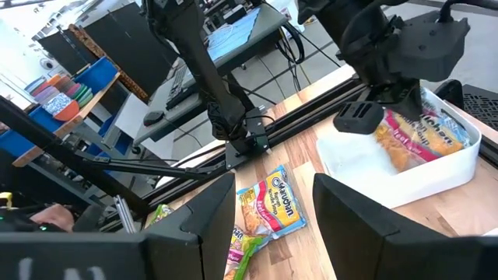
How much approach distance remains between the fingertips and the Beef packet near (274,217)? Round it. Tell me briefly.
=> Estimated 28 centimeters.
Which way, up or down in the wrist camera picture, should the jaws move so they point straight at the Beef packet near (274,217)? Tell me briefly.
=> Down, in the image.
